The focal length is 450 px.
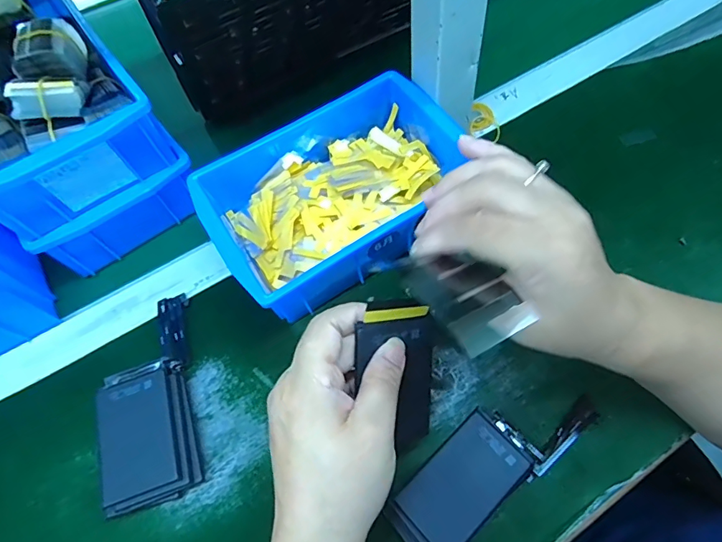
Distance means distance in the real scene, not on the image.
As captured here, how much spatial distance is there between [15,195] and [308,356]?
243 mm

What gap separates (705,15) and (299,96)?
46.8cm

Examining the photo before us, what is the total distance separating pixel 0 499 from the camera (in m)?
0.334

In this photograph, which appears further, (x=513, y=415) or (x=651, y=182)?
(x=651, y=182)

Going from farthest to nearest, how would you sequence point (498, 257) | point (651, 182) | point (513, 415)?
point (651, 182), point (513, 415), point (498, 257)

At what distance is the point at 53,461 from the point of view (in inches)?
13.56

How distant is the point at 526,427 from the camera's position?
308 mm

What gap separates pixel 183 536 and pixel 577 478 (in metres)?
0.259

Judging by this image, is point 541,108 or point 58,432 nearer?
point 58,432

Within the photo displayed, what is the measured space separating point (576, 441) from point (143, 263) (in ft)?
1.300

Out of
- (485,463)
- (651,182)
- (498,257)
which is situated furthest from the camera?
(651,182)

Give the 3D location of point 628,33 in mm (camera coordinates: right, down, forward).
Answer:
(299, -263, 480)

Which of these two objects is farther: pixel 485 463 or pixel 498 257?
pixel 485 463

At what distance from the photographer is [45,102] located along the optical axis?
331mm

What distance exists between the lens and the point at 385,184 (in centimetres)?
37.8

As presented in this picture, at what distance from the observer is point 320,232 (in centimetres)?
36.7

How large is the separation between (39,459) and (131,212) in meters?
0.192

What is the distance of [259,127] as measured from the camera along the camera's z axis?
0.516m

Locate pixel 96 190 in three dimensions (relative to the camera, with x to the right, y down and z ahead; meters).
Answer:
(-0.194, -0.059, 0.357)

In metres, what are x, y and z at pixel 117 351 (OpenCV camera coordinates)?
(-0.185, 0.062, 0.368)

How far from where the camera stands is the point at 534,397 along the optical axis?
315 mm

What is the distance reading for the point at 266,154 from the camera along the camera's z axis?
40.2cm

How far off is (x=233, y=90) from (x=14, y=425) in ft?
1.099
